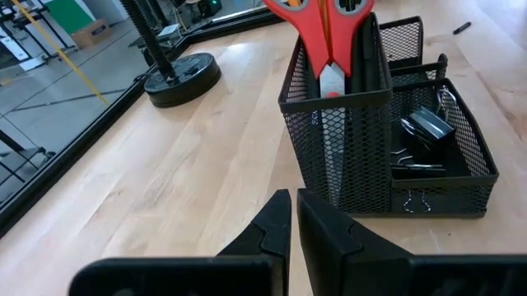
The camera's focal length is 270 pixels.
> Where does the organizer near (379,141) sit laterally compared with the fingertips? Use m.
0.050 m right, roughly.
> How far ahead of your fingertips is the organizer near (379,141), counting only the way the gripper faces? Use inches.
That'd be 1.5 in.
